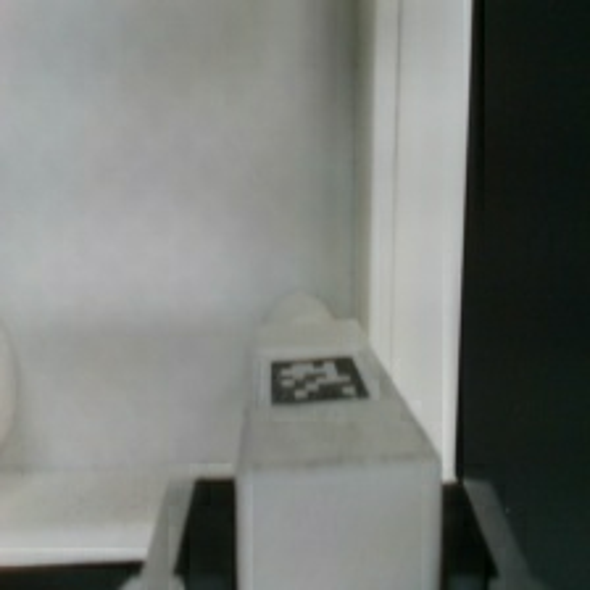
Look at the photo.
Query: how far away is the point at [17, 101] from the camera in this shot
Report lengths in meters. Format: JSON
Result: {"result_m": 0.137}
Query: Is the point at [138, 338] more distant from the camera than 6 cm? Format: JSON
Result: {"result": true}
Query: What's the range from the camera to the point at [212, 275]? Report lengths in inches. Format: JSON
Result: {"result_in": 5.8}
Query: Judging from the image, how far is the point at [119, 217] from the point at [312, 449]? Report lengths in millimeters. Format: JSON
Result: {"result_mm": 106}
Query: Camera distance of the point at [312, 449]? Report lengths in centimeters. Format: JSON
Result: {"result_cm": 6.2}
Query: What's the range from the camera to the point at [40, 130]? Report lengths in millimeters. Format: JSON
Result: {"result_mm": 138}
